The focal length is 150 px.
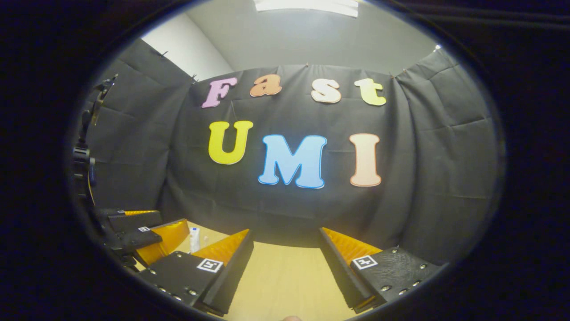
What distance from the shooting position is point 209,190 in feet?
2.592

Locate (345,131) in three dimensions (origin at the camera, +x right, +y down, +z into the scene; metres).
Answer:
(0.333, -0.210, 0.736)

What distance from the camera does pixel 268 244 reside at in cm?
66.0

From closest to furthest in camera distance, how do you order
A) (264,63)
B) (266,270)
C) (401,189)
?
(266,270), (401,189), (264,63)

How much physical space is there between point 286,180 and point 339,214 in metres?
0.343

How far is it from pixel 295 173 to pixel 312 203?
0.655 ft

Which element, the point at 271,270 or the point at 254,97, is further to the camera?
the point at 254,97

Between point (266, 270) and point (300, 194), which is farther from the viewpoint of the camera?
point (300, 194)

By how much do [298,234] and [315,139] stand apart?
1.894 feet

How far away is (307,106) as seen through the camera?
813mm

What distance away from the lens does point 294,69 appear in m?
0.913

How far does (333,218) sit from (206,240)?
0.658 meters

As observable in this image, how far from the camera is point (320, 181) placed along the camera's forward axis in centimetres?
70.7

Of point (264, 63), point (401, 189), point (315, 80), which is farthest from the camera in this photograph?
point (264, 63)

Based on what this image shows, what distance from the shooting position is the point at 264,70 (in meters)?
0.960

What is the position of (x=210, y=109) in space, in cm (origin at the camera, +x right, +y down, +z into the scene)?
(-58.3, -48.8, 92.9)

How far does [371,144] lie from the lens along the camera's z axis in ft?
2.252

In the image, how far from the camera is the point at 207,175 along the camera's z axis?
0.812 m

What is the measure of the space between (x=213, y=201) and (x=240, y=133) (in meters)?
0.505

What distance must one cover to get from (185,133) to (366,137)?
1254 mm

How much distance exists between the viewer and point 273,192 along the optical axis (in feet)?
2.410

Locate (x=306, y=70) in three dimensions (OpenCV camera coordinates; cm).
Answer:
(16.3, -84.1, 89.4)

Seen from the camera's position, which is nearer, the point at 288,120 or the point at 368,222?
the point at 368,222
